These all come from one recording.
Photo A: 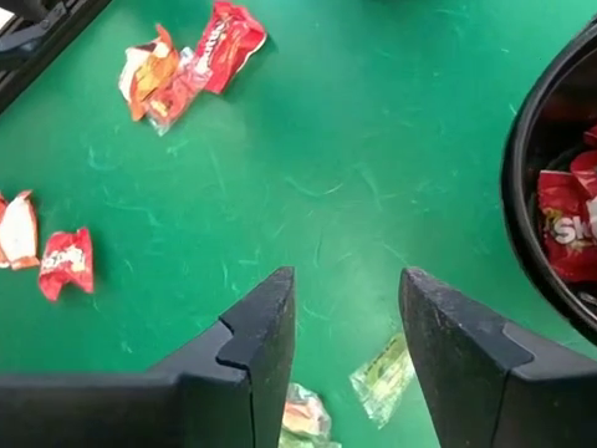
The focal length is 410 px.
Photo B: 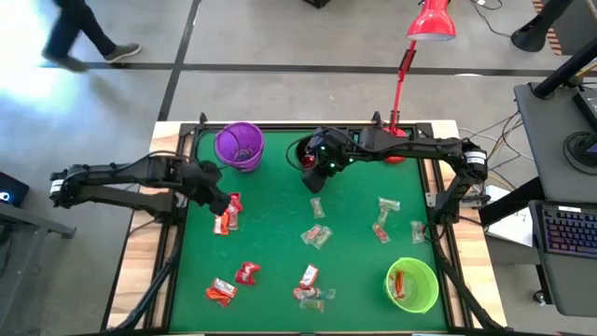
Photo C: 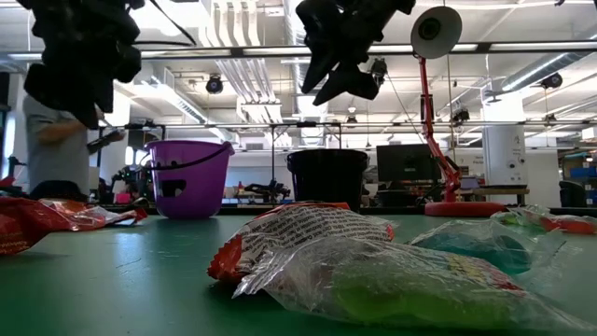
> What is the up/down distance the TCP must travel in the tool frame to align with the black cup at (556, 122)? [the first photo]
Nudge it 30 mm up.
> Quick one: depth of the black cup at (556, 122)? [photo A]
213 mm or so.
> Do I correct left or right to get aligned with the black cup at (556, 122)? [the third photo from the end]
Hmm, right.
